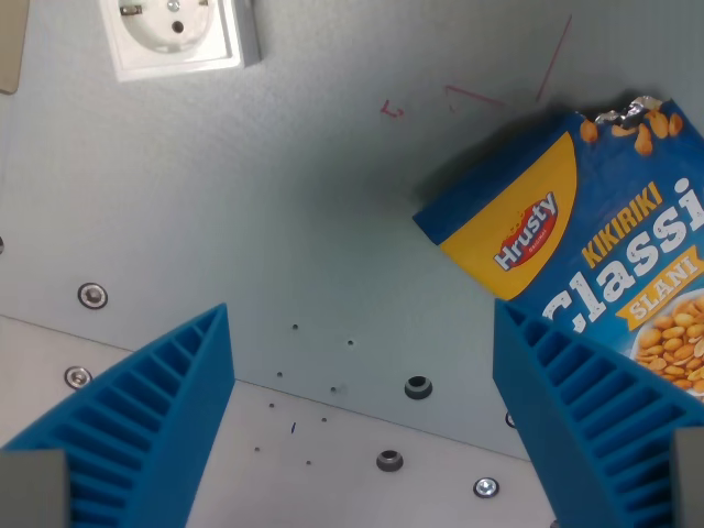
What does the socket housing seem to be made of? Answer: It seems to be made of white plastic.
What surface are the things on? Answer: They are on a flat grey surface with holes and screws in it.
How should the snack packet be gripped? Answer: Gently, to avoid crushing it
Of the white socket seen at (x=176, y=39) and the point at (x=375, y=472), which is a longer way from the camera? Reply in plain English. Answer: Comparing the point at (x=375, y=472) and the white socket seen at (x=176, y=39), the more distant object is the point at (x=375, y=472).
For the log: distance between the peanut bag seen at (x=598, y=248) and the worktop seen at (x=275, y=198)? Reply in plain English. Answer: The actual distance between the peanut bag seen at (x=598, y=248) and the worktop seen at (x=275, y=198) is close to 6.4 inches.
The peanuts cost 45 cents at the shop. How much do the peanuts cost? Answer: 45 cents
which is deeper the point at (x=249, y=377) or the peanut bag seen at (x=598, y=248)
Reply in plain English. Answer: Of the point at (x=249, y=377) and the peanut bag seen at (x=598, y=248), the one farther from the camera is the point at (x=249, y=377).
